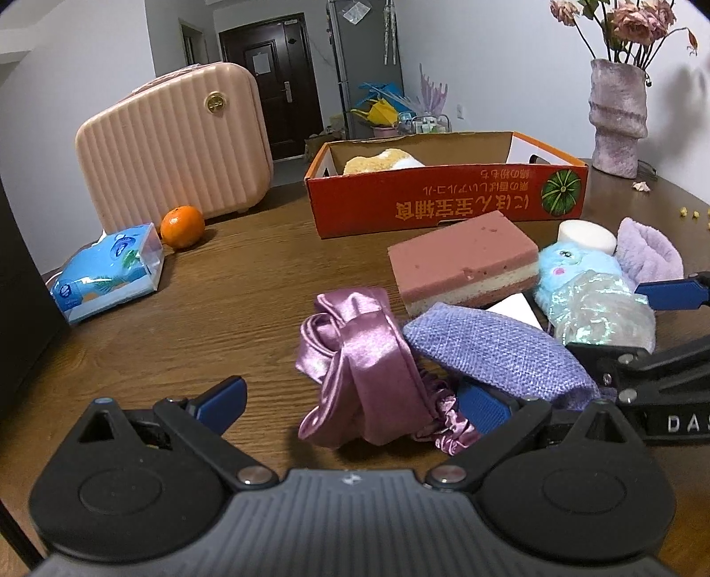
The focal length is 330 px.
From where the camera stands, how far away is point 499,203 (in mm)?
330

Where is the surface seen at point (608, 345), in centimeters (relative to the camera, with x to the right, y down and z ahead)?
(12.2, 2.3, 12.3)

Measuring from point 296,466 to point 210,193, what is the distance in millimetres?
416

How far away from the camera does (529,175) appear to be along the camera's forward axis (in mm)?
307

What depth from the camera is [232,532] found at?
42mm

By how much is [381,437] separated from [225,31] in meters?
5.07

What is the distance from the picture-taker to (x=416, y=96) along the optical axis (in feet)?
7.40

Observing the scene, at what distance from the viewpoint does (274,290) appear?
0.970 ft

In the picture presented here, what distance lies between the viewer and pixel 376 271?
29.7 centimetres

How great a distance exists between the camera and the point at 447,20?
1347mm

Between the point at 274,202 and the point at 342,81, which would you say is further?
the point at 342,81

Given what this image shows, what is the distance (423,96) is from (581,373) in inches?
100.73

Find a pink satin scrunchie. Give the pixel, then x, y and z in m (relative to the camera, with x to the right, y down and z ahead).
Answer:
(355,355), at (0.001, 0.022, 0.125)

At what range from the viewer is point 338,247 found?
0.34 m

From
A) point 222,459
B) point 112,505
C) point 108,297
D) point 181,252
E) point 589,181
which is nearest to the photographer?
point 112,505

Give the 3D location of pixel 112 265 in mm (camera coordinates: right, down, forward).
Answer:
(-266, -35, 296)

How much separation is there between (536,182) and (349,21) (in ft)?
9.52

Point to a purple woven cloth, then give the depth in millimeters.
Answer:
(493, 351), 131 millimeters

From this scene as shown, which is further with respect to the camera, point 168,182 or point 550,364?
point 168,182
